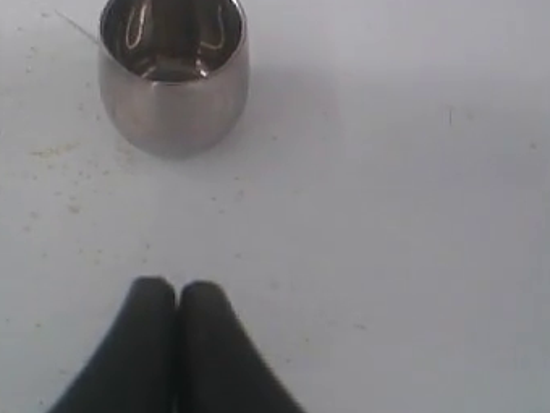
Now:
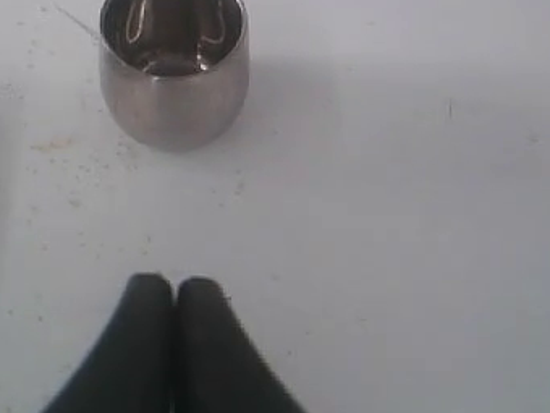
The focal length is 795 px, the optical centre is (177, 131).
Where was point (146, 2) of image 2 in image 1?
[146, 7]
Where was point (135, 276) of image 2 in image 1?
[138, 279]
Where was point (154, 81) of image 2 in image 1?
[153, 87]
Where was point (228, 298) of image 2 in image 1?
[231, 302]
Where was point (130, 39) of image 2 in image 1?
[129, 45]
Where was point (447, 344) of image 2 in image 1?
[446, 351]
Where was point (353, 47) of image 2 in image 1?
[353, 53]
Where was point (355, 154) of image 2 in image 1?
[354, 160]
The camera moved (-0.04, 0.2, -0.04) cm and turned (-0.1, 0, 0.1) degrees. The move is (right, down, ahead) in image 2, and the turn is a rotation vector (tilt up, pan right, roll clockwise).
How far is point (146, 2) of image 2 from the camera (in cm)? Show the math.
Match in image 1: (146, 7)
Lens distortion: small
With the camera's turn undone = (146, 7) rotated by (0.1, 0, -0.1) degrees = (146, 6)
Disparity in y = 6 - 2 = 4 px, too small to triangulate
Estimated depth: about 39.0 cm
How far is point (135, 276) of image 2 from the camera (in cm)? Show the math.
Match in image 1: (138, 279)
Lens distortion: small
With the camera's turn undone = (138, 279) rotated by (0.1, 0, -0.1) degrees = (138, 278)
Disparity in x = 138 - 135 = 3 px, too small to triangulate
Estimated depth: about 37.5 cm
